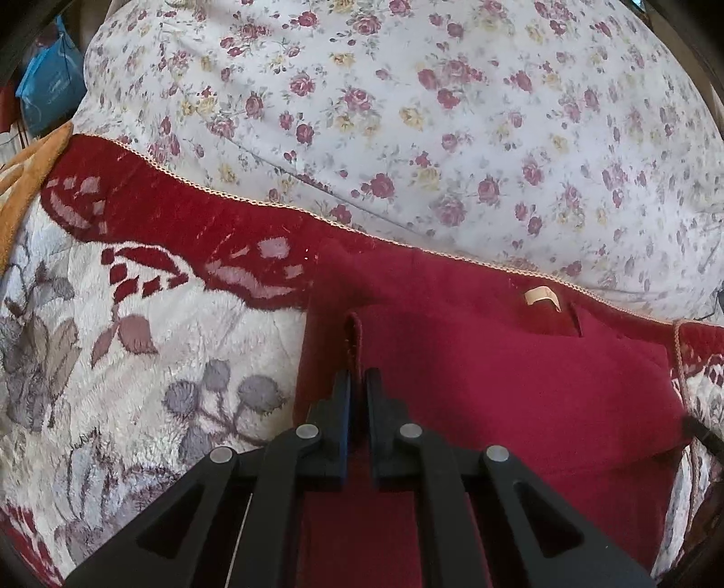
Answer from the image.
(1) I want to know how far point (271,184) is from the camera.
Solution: About 27.0 centimeters
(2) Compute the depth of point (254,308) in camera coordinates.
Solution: About 18.7 centimeters
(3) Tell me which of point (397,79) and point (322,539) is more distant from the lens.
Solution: Point (397,79)
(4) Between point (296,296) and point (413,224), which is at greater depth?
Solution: Point (413,224)
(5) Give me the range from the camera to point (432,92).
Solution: About 21.2 centimeters
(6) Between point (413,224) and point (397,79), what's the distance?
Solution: About 16.0 centimeters
